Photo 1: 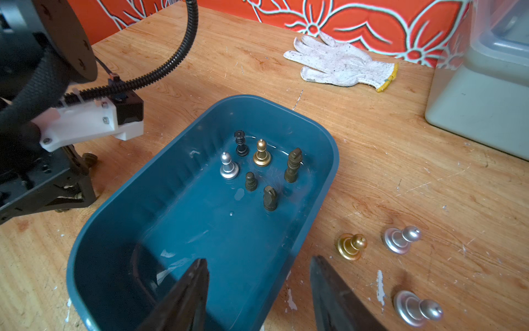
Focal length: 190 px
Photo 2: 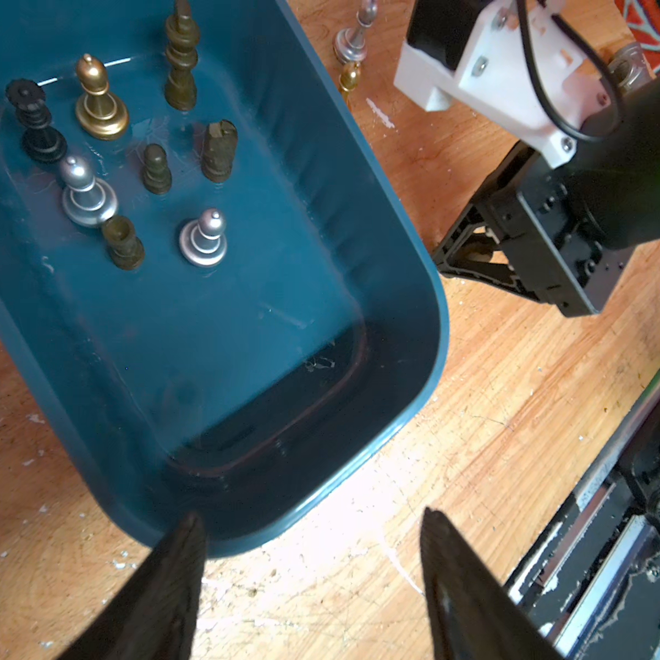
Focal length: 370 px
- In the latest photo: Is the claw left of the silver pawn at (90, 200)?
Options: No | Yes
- No
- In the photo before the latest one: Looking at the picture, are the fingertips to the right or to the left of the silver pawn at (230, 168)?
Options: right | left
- right
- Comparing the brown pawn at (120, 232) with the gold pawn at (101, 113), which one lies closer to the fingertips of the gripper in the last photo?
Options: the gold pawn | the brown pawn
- the brown pawn
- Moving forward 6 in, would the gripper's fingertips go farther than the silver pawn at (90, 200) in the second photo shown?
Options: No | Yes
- Yes
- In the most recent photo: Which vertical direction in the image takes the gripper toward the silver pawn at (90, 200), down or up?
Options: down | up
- up
